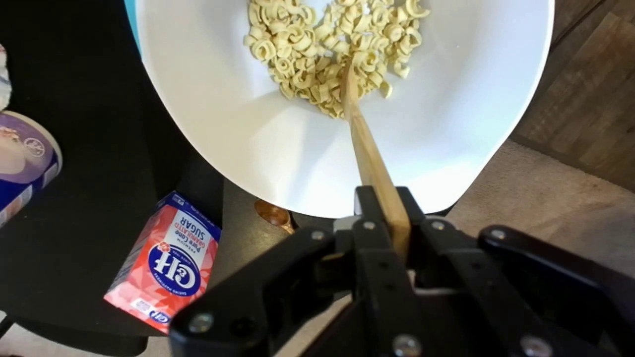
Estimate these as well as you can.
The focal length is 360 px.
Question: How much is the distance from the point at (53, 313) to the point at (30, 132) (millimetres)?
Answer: 406 millimetres

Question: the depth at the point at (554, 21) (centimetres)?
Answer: 112.2 centimetres

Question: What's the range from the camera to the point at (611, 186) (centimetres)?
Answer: 143.7 centimetres

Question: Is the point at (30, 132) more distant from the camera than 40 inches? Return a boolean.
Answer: False

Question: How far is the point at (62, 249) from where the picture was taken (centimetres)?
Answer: 57.8 centimetres

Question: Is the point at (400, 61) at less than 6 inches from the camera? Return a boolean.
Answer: False

